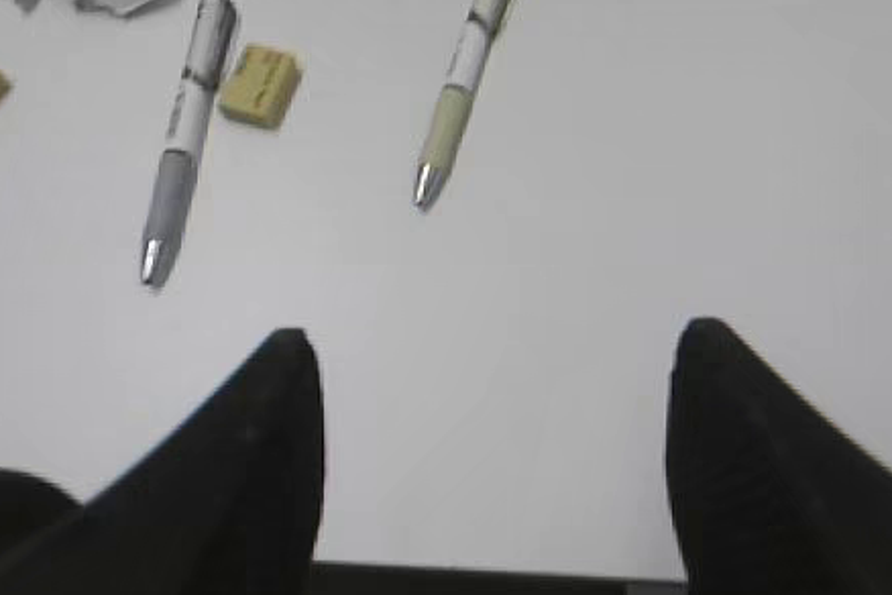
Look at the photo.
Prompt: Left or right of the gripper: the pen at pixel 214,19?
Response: left

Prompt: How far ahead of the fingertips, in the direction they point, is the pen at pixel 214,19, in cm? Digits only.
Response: 31.0

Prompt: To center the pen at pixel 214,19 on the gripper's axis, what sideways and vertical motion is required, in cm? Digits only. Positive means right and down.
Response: -11.3, 3.2

